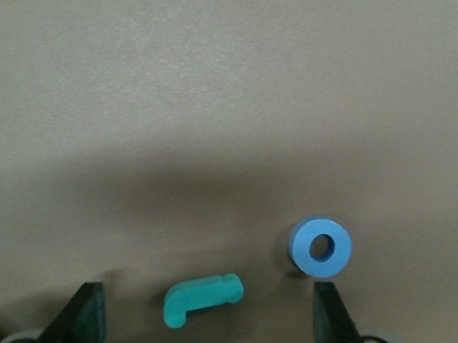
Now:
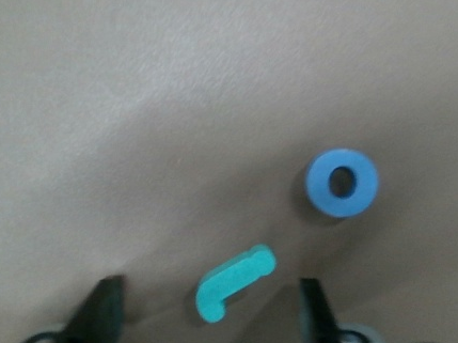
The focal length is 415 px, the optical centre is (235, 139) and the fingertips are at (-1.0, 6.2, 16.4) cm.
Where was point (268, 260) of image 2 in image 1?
[238, 289]
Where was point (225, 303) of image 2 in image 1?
[188, 315]
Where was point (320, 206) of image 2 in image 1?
[299, 263]
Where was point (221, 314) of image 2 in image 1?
[182, 323]
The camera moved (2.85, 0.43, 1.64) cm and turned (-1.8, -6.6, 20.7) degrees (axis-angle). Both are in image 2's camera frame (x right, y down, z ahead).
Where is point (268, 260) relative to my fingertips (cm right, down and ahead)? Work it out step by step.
In image 1: (238, 289)
Lens distortion: small
Corrected for the turn = (238, 289) rotated by (1.8, 6.6, -20.7) degrees = (336, 257)
Disparity in x = 336 - 268 = 68 px
Pixels from centre = 336 - 235 = 101 px
Depth = (focal length × move right - pixels from centre × move ahead) / disparity = (415 × 2.85 - 101 × 1.64) / 68 = (1182.75 - 165.64) / 68 = 1017.11 / 68 = 15.0 cm
Right of the camera = (x - centre x) × depth / focal length = (268 - 235) × 15.0 / 415 = 1.2 cm
Down from the camera = (y - centre y) × depth / focal length = (260 - 139) × 15.0 / 415 = 4.4 cm
From the fingertips = (right, down, depth) - fingertips = (1.2, 4.4, 15.0) - (-1.0, 6.2, 16.4) = (2.2, -1.8, -1.4) cm
Between the fingers? no
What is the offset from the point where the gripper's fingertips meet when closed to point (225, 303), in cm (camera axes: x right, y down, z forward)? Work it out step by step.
In image 1: (188, 315)
Lens distortion: small
Corrected for the turn = (188, 315) rotated by (1.8, 6.6, -20.7) degrees = (297, 297)
Disparity in x = 297 - 225 = 72 px
Pixels from centre = 297 - 235 = 62 px
Depth = (focal length × move right - pixels from centre × move ahead) / disparity = (415 × 2.85 - 62 × 1.64) / 72 = (1182.75 - 101.68) / 72 = 1081.07 / 72 = 15.0 cm
Right of the camera = (x - centre x) × depth / focal length = (225 - 235) × 15.0 / 415 = -0.4 cm
Down from the camera = (y - centre y) × depth / focal length = (303 - 139) × 15.0 / 415 = 5.9 cm
From the fingertips = (right, down, depth) - fingertips = (-0.4, 5.9, 15.0) - (-1.0, 6.2, 16.4) = (0.6, -0.3, -1.4) cm
Between the fingers? yes
